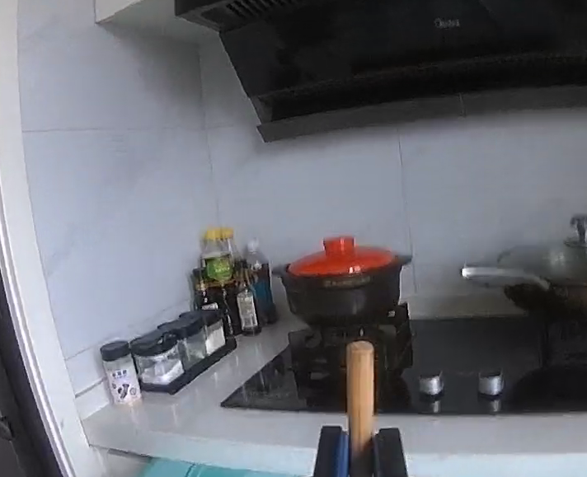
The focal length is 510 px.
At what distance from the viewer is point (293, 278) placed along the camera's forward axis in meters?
0.876

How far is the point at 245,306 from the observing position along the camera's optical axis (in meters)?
1.164

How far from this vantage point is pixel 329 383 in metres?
0.801

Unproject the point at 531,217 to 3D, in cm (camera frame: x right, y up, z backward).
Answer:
(50.1, 5.6, -99.5)

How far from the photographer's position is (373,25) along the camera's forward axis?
897mm

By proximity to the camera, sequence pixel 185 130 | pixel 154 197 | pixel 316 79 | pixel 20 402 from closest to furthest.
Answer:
pixel 20 402 < pixel 316 79 < pixel 154 197 < pixel 185 130

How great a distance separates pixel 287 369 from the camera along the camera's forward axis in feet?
2.931

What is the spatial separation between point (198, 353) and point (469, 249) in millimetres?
617

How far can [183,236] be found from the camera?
1159 mm

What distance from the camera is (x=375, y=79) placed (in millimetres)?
966

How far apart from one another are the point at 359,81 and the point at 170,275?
22.61 inches

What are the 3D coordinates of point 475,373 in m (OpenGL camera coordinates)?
(0.285, -0.211, -0.742)

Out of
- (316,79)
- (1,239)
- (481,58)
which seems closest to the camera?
(1,239)

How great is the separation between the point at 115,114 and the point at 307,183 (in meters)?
0.473

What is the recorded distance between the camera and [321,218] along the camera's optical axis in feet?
3.918

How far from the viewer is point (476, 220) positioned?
1.048 m

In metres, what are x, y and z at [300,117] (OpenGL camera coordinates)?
(0.011, 0.264, -1.082)

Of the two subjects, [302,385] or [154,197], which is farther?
[154,197]

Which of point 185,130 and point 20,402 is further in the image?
point 185,130

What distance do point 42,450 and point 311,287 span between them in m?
0.576

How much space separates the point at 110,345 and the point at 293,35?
67.7 cm

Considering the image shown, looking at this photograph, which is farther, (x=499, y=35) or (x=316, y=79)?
(x=316, y=79)

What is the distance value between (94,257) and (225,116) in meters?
0.533
